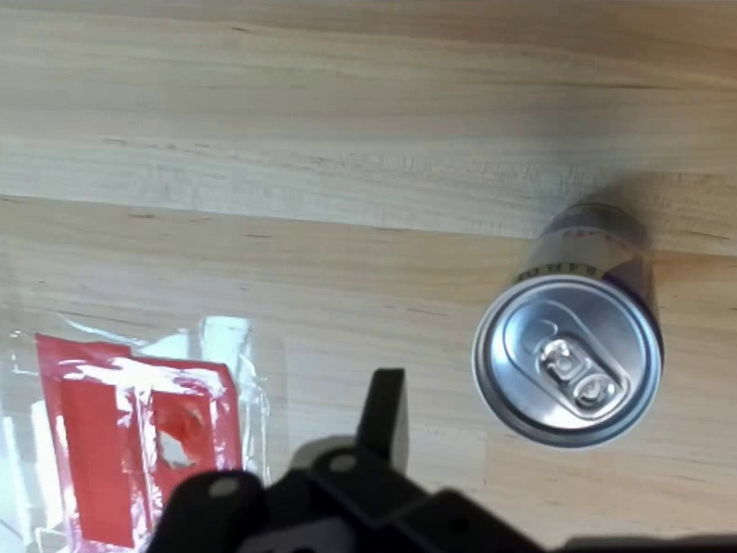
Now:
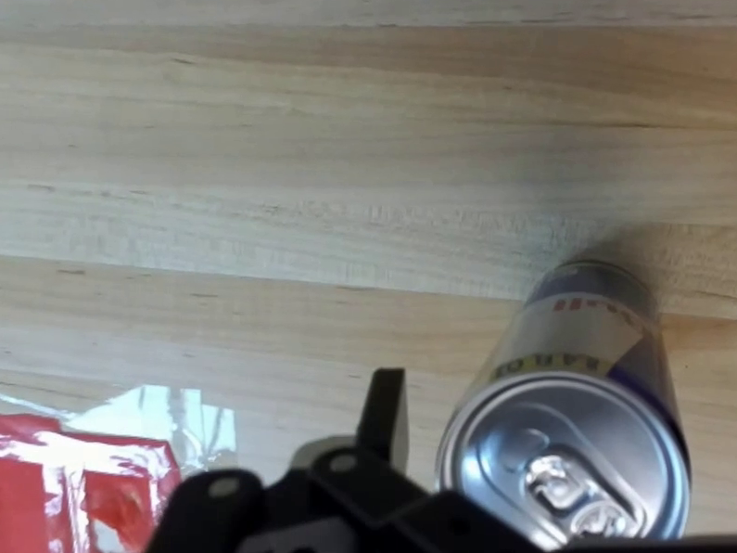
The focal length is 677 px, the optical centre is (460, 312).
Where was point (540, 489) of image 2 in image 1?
[550, 365]
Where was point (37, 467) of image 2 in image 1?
[110, 388]
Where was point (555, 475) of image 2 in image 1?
[562, 354]
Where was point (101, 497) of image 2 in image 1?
[167, 414]
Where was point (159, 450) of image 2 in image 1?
[219, 372]
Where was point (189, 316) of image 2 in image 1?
[245, 255]
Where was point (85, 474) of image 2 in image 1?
[153, 394]
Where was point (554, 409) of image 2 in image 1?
[562, 304]
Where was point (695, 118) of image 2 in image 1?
[685, 80]
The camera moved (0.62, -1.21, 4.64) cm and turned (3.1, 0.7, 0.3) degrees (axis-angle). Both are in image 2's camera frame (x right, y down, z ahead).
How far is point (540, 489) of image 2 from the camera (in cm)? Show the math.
Same point in image 1: (550, 365)
Lens distortion: small
Without the rotation = (550, 365) rotated by (-3.1, -0.7, -0.3) degrees = (542, 401)
Disparity in y = 401 − 489 = -88 px
Pixels from centre = 401 − 312 = 89 px
Depth = (focal length × move down − pixels from centre × move ahead) ÷ disparity = (677 × (-1.21) − 89 × 4.64) ÷ (-88) = (-819.17 − 412.96) ÷ (-88) = -1232.13 ÷ (-88) = 14.0 cm
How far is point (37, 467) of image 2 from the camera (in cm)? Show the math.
Same point in image 1: (110, 388)
Lens distortion: small
Without the rotation = (110, 388) rotated by (-3.1, -0.7, -0.3) degrees = (97, 428)
Disparity in x = 97 − 37 = 60 px
Pixels from centre = 97 − 460 = -363 px
Depth = (focal length × move right − pixels from centre × move ahead) ÷ disparity = (677 × 0.62 − (-363) × 4.64) ÷ 60 = (419.74 − (-1684.32)) ÷ 60 = 2104.06 ÷ 60 = 35.1 cm
